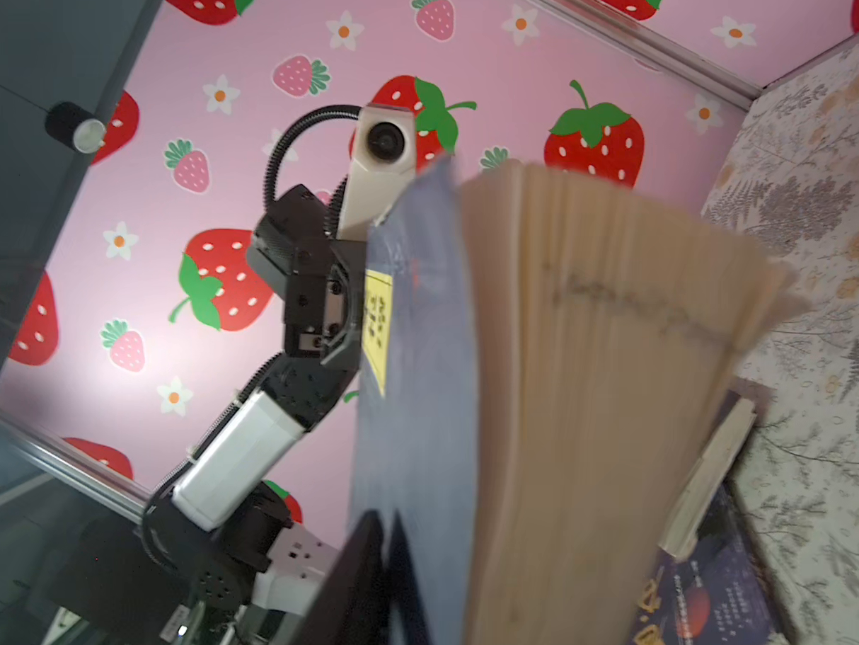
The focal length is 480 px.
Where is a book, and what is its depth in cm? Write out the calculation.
Pixel: (722, 444)
Edge pixels: (671, 555), (745, 398)
Size in the image = sqrt((745 - 671)^2 + (555 - 398)^2) = 174 px
Real size: about 14.1 cm
Distance = focal length * real size / size in the image = 480 * 14.1 / 174 = 38.9 cm
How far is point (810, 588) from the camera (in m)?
0.31
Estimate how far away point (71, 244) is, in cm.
81.9
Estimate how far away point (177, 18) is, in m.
0.81
